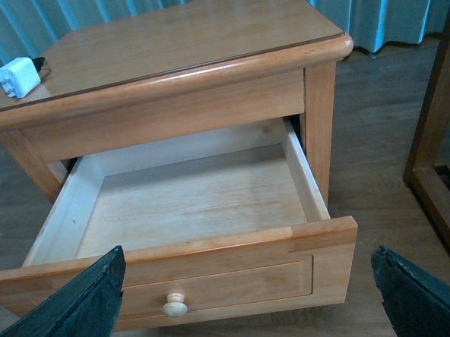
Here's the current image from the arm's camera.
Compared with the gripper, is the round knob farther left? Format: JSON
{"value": true}
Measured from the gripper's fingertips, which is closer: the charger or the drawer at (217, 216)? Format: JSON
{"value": "drawer"}
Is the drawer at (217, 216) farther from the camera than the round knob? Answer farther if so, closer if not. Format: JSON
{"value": "farther"}
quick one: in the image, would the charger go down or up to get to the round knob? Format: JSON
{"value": "down"}
